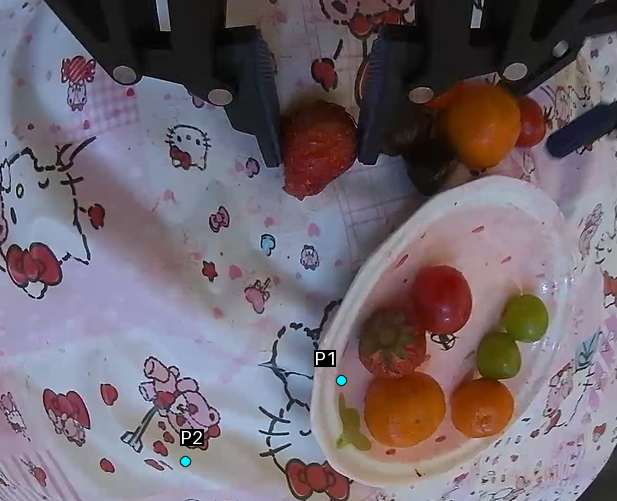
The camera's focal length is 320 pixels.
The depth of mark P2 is 12.3 centimeters.
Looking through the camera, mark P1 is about 14.3 centimeters away.
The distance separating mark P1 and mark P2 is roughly 8.8 centimeters.
